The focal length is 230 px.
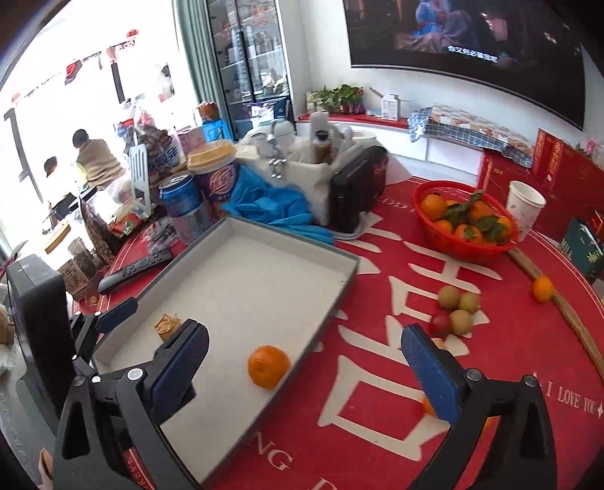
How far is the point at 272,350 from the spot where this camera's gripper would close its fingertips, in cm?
6.8

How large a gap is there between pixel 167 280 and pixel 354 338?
238mm

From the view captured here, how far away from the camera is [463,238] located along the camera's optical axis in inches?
8.84

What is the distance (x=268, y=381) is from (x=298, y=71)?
209.1cm

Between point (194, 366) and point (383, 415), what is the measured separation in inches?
6.17

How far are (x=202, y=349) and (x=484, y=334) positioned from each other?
0.258m

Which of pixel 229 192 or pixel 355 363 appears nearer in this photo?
pixel 355 363

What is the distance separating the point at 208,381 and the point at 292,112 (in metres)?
1.987

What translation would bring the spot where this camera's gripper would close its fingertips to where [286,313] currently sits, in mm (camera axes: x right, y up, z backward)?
(-19, -21, -111)

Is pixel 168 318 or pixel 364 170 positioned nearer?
pixel 168 318

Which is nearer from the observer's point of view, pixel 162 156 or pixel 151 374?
pixel 151 374

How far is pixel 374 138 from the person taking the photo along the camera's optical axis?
362mm

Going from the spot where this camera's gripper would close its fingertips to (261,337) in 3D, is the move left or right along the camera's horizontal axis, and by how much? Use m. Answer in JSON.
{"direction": "left", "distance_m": 0.044}

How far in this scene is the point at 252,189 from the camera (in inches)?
13.47

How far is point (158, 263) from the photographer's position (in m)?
0.315

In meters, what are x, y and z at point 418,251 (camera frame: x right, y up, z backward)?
(0.151, 0.009, -0.284)

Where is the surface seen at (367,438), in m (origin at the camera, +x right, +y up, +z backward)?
(0.051, -0.146, -0.142)

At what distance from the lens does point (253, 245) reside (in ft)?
1.054

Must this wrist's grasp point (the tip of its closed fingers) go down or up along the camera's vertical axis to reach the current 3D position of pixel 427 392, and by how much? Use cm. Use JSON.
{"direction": "down", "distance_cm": 1.9}

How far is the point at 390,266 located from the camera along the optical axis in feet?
0.890

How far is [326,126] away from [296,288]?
209 mm

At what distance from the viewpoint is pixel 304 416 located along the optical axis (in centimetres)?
16.4

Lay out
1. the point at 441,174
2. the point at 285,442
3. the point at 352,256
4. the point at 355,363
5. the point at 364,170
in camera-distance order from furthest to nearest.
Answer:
the point at 441,174
the point at 364,170
the point at 352,256
the point at 355,363
the point at 285,442

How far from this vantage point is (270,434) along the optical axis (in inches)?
6.03

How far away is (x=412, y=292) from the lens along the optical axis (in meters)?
0.239

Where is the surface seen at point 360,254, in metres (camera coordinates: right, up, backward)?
(0.072, 0.004, -0.293)

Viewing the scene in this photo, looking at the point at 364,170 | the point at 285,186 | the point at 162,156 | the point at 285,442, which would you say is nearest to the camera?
the point at 285,442
